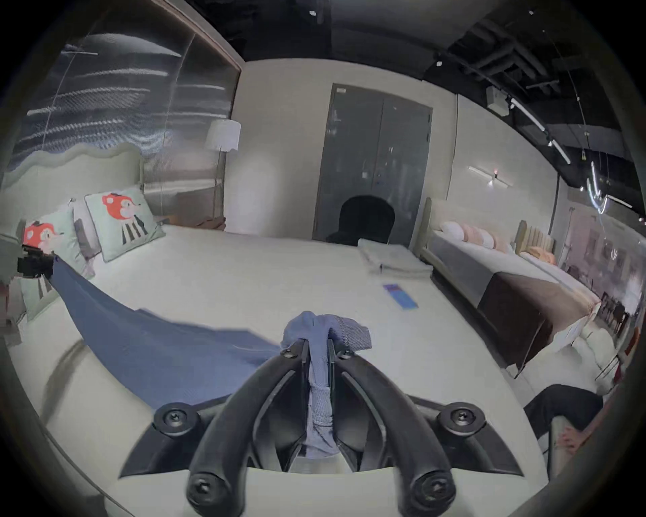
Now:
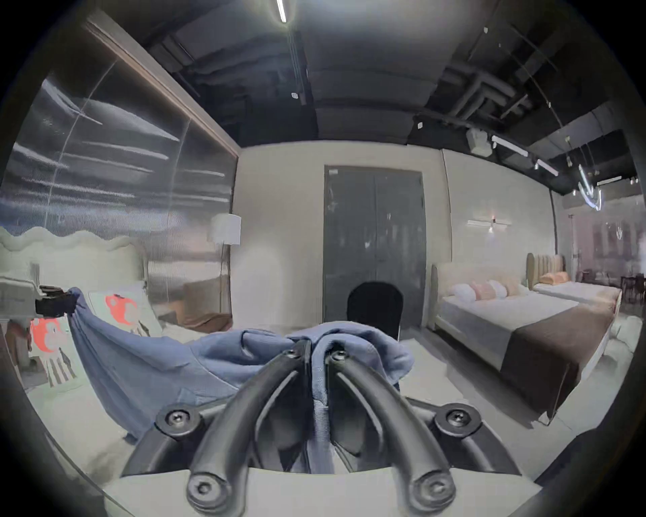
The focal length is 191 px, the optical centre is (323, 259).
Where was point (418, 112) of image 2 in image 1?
[439, 52]
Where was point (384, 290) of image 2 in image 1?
[377, 205]
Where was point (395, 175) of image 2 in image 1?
[405, 105]
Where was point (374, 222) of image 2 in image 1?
[376, 145]
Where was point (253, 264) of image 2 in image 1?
[249, 174]
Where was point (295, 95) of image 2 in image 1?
[312, 12]
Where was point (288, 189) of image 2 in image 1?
[292, 102]
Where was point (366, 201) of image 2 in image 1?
[371, 123]
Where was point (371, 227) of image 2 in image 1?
[373, 149]
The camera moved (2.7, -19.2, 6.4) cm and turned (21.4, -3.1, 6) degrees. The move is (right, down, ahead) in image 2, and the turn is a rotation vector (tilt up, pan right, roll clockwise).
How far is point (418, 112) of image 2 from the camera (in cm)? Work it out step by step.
Same point in image 1: (439, 52)
Lens distortion: too large to triangulate
Depth by eye ≈ 162.0 cm
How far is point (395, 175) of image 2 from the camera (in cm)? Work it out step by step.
Same point in image 1: (405, 105)
Lens distortion: too large to triangulate
Depth by eye ≈ 245.1 cm
